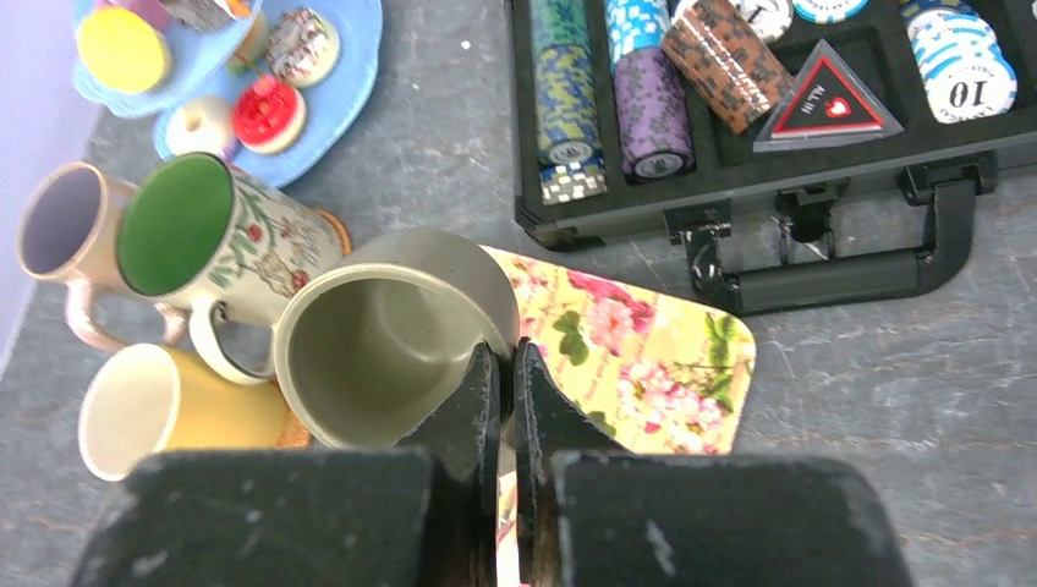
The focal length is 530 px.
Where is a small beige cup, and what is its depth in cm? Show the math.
Position in the image: (70, 217)
Opposite edges: (73, 163), (81, 339)
Size in the image = √((81 - 73)² + (339 - 163)²) = 176 px
Real size ≈ 12.6 cm
Distance from the camera = focal length × real size / size in the image = 530 × 12.6 / 176 = 37.9 cm
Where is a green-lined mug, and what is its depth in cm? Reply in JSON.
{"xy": [225, 247], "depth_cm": 31.7}
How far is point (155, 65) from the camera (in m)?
0.382
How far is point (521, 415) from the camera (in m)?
0.093
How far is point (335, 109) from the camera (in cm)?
46.9
